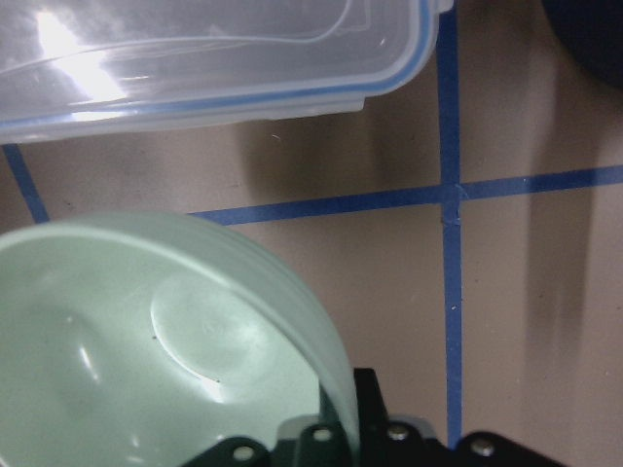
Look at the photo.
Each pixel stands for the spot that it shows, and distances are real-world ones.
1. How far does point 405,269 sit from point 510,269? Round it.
They're about 6 cm apart.
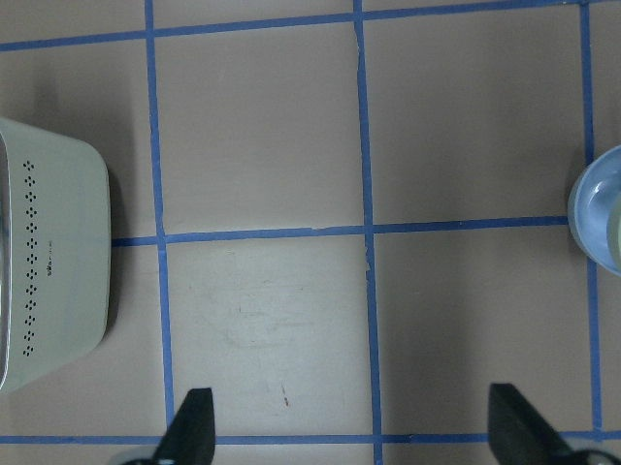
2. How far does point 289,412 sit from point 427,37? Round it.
They're about 45 cm apart.
